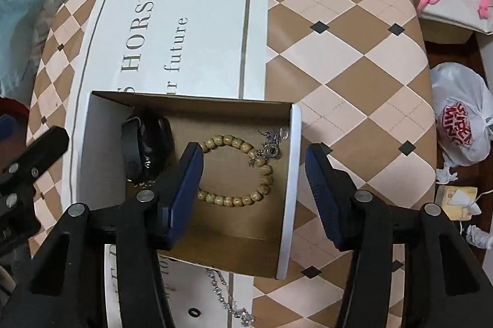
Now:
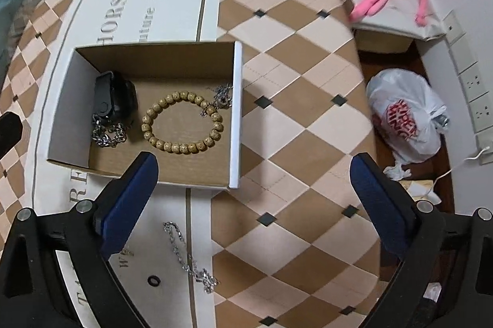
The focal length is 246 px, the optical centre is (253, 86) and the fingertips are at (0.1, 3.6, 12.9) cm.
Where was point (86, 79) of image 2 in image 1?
[112, 119]
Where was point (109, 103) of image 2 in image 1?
[138, 162]
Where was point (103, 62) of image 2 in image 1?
[129, 100]
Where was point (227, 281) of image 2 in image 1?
[264, 318]
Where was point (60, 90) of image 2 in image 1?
[83, 130]
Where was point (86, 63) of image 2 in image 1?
[109, 102]
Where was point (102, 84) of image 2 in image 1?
[129, 134]
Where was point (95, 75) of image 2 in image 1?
[120, 117]
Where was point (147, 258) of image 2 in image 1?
[189, 294]
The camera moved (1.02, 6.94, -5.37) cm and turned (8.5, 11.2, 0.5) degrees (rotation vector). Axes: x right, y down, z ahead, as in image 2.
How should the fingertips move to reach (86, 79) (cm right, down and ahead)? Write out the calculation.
In image 1: (112, 119)
Lens distortion: too large to triangulate
Depth by eye ≈ 22.4 cm
Right of the camera ≈ -18.3 cm
Down from the camera ≈ -0.7 cm
Offset = (right, down, depth) − fingertips = (-18.3, -0.7, 22.4) − (0.1, 3.6, 12.9) = (-18.4, -4.3, 9.5) cm
If I closed now, would that point be between the fingertips? no
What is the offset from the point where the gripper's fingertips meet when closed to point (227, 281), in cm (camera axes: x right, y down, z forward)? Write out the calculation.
In image 1: (264, 318)
Lens distortion: too large to triangulate
Depth by eye ≈ 17.9 cm
Right of the camera ≈ -2.5 cm
Down from the camera ≈ 18.7 cm
Offset = (right, down, depth) − fingertips = (-2.5, 18.7, 17.9) − (0.1, 3.6, 12.9) = (-2.6, 15.1, 5.0) cm
If I closed now, would that point be between the fingertips? no
